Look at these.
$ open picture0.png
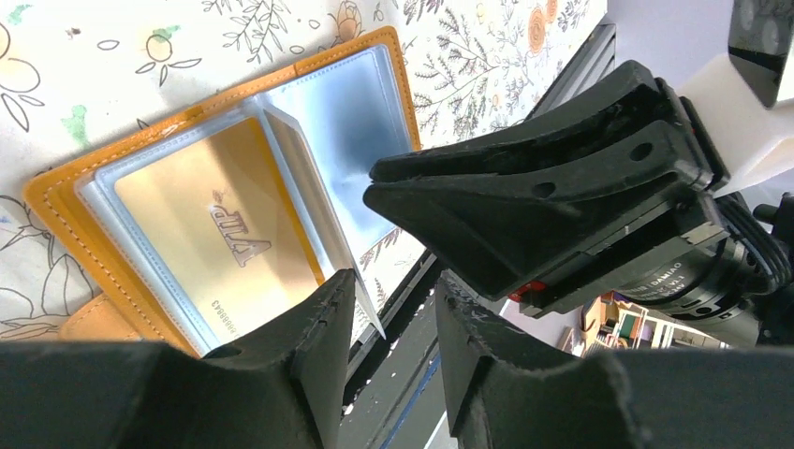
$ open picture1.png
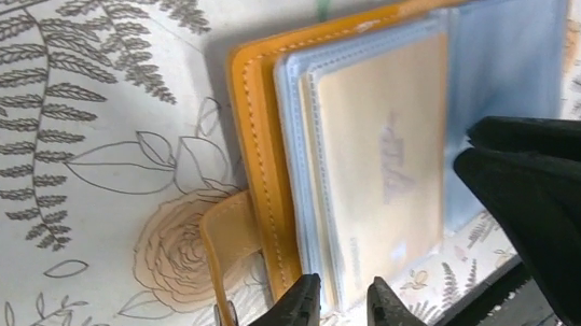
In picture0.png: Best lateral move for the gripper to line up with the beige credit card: left.
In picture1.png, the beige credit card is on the right.
